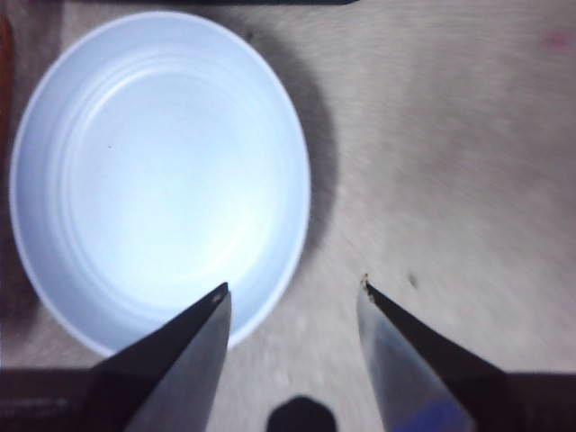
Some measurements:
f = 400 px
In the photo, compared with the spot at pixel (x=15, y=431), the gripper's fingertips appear higher.
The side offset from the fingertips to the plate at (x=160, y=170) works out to 8.7 centimetres left.
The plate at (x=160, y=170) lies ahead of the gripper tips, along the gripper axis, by 15.1 centimetres.
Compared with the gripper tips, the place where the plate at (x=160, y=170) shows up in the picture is higher.
